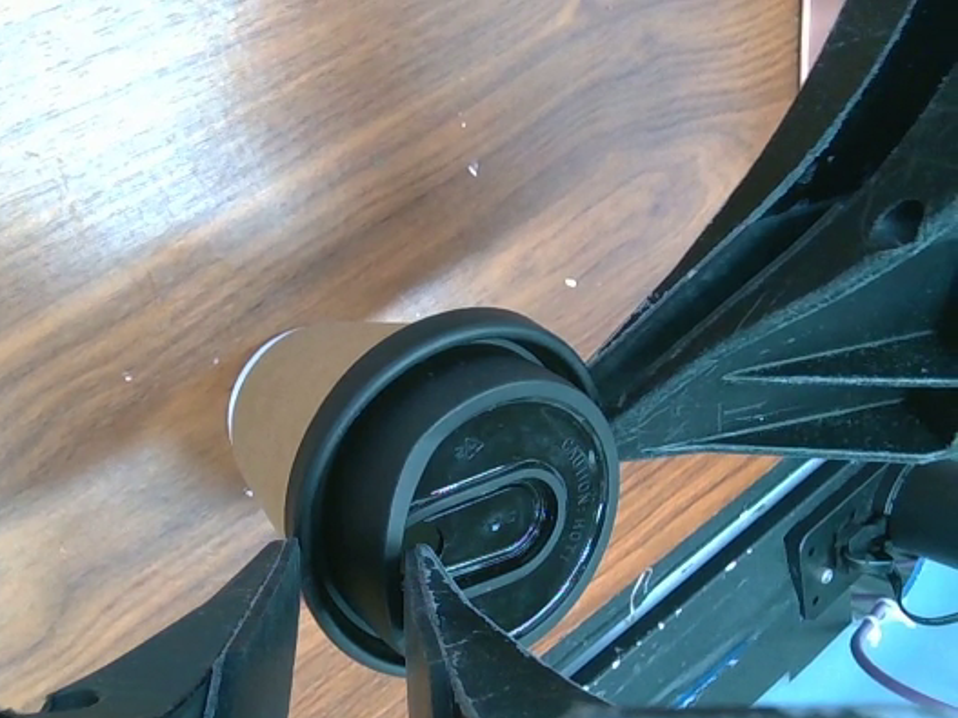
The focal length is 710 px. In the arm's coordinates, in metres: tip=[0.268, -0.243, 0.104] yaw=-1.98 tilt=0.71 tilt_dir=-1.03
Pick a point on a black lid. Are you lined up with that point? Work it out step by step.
Black lid: pixel (462, 440)
Going straight down, the gripper lands at: (348, 555)
Error right in the picture ≈ 0.021 m
Error up in the picture ≈ 0.023 m
Picture right, in the arm's axes = (cos(yaw), sin(yaw)) = (cos(-1.98), sin(-1.98)) = (-0.398, -0.917)
Picture up, in the arm's axes = (-sin(yaw), cos(yaw)) = (0.917, -0.398)
Move = error right · picture right + error up · picture up = 0.021 · (-0.398, -0.917) + 0.023 · (0.917, -0.398) = (0.013, -0.028) m
New position = tip + move = (0.268, -0.243) + (0.013, -0.028) = (0.281, -0.271) m
Distance to move = √(0.013² + (-0.028)²) = 0.031 m
Lined up (within 0.02 m)? 0.031 ≥ 0.02, so no
